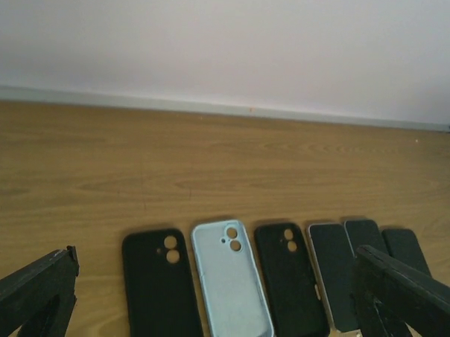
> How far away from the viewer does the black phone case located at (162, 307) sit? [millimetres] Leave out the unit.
324
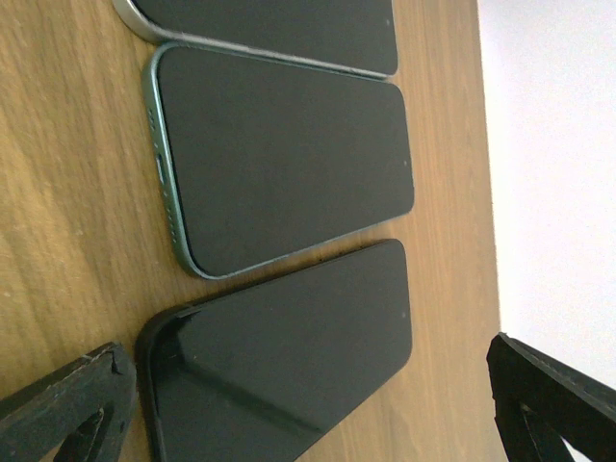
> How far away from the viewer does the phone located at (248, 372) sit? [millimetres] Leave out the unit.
121
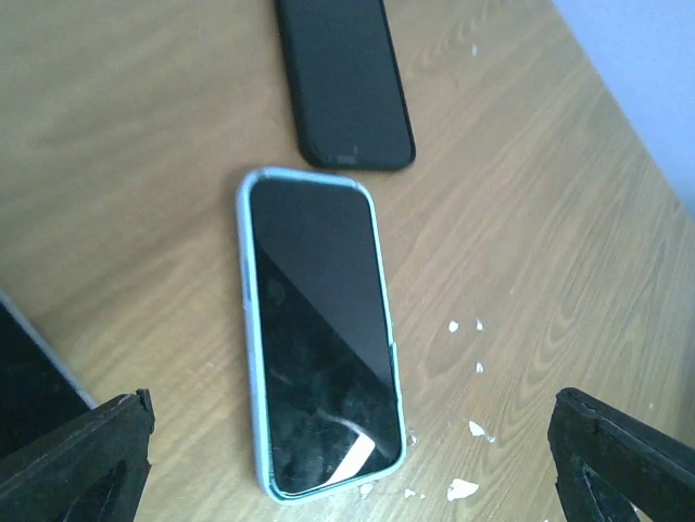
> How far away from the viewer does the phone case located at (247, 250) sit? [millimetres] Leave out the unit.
193
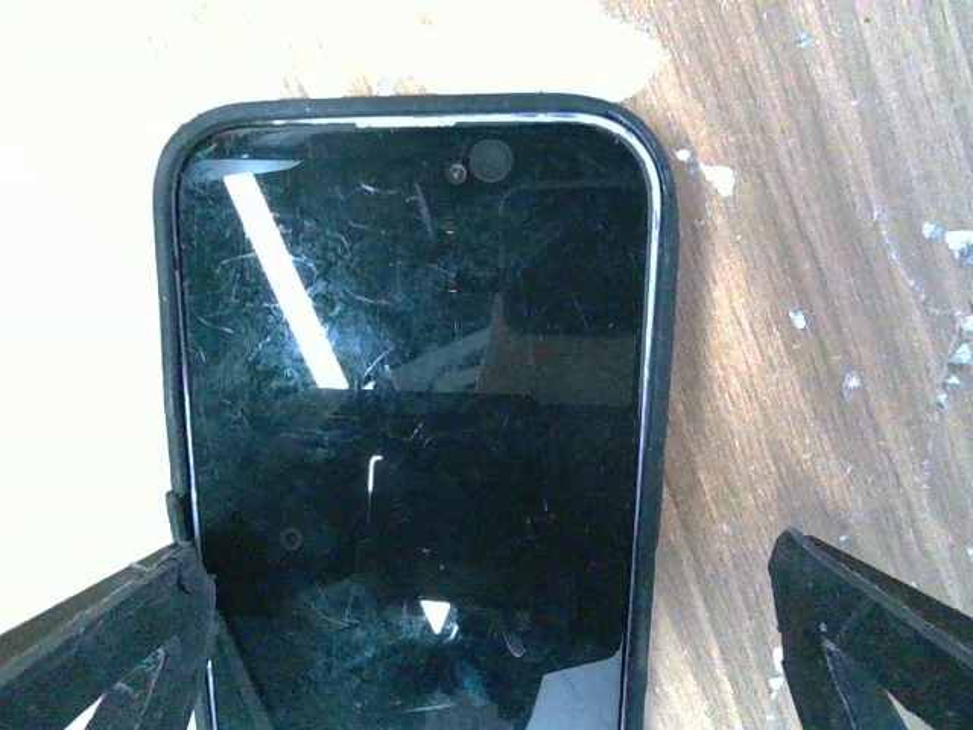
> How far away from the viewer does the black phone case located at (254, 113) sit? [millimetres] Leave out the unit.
87
